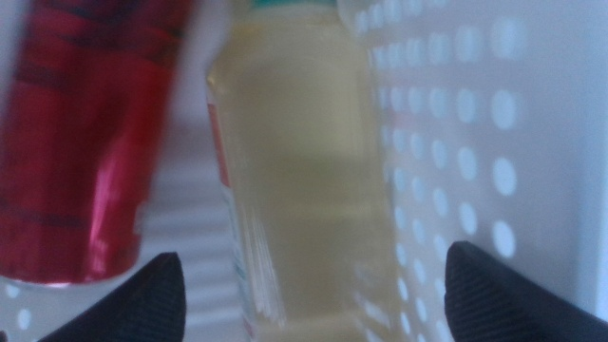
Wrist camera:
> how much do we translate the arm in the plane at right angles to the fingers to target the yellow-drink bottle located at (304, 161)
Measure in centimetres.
left 0.4 centimeters / up 0.6 centimeters
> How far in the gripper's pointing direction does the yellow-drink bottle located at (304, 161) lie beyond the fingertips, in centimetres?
8.2 centimeters
